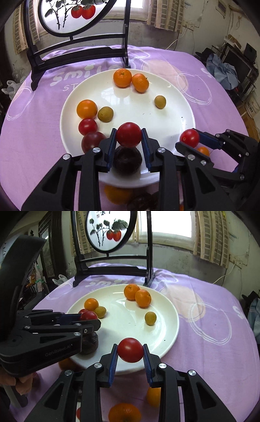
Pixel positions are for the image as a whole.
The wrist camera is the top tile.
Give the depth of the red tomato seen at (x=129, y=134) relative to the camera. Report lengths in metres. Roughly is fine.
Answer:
Somewhere near 0.11 m.
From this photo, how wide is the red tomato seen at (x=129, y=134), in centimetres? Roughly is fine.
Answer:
3 cm
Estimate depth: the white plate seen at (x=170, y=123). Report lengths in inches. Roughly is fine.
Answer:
7 in, roughly.
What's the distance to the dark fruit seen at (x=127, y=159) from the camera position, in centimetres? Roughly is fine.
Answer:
The depth is 12 cm.
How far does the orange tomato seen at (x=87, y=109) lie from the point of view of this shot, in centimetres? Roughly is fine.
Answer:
About 16 cm.
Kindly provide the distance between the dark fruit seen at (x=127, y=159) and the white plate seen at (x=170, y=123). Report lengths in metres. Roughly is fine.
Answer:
Straight line: 0.12 m.
